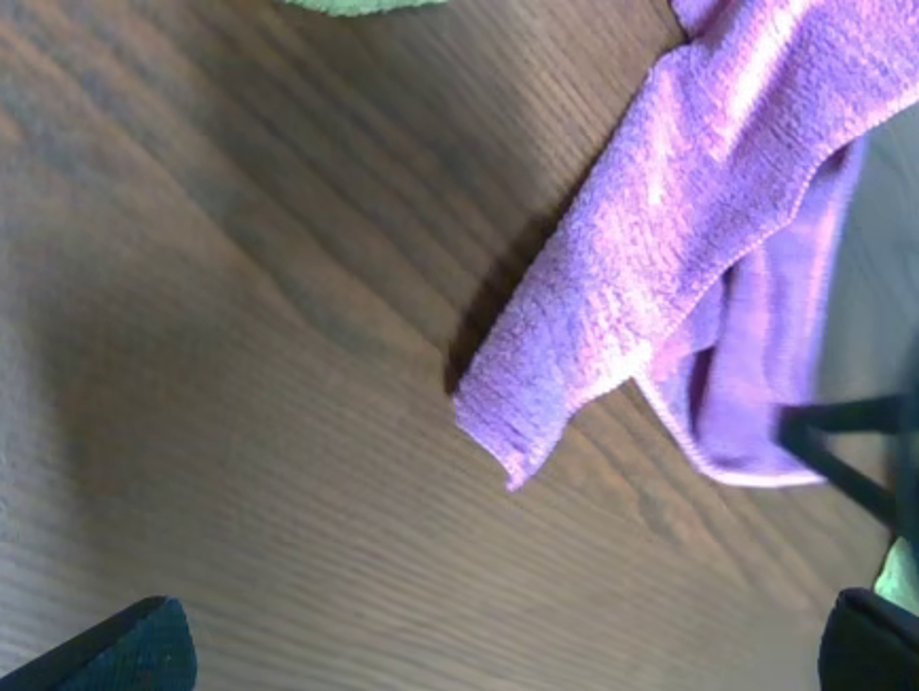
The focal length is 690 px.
### With respect to the gripper, is the purple cloth at (x=670, y=297) located on the left or on the right?
My answer: right.

### Compute the distance along the gripper's forward axis from the finger tips to the purple cloth at (x=670, y=297).
About 0.184 metres, forward only.

